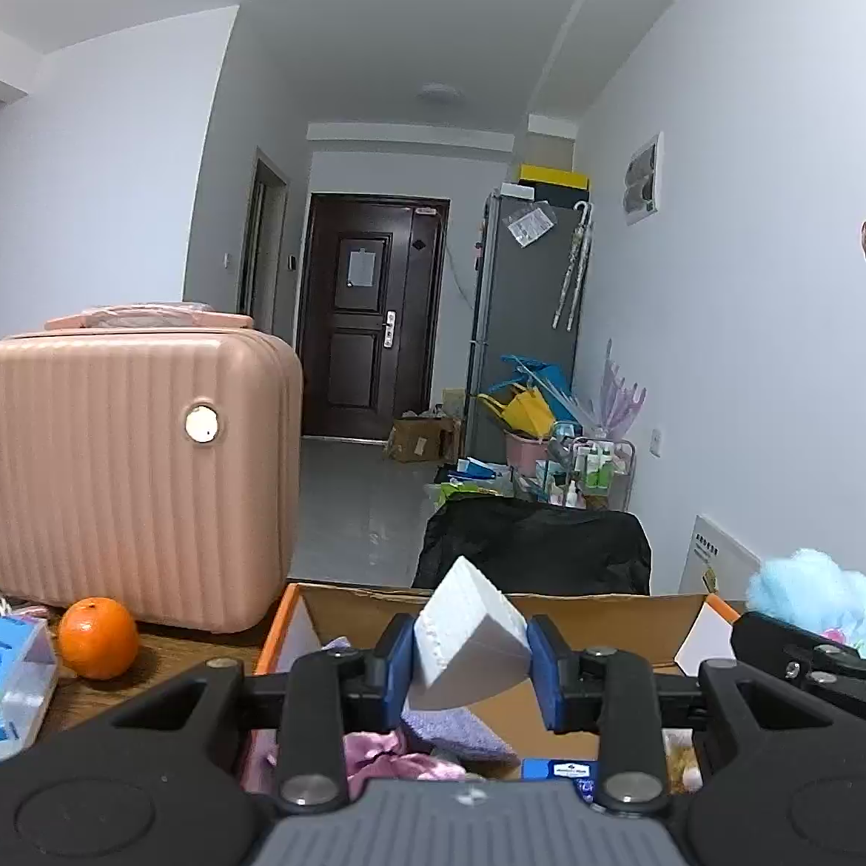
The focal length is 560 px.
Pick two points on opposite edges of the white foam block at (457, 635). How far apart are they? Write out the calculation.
Physical size ≈ 2.8 cm
Endpoints: (415, 631), (527, 643)
Size in pixels = √((527 − 415)² + (643 − 631)²) = 113 px
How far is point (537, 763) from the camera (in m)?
0.280
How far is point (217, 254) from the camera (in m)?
2.532
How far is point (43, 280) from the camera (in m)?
2.050
